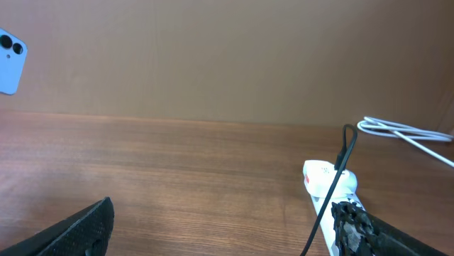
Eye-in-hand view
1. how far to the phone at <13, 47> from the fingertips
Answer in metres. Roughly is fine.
About 0.33 metres.
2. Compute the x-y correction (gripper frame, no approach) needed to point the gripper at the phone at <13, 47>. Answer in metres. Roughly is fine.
0.25 metres left / 0.05 metres up.
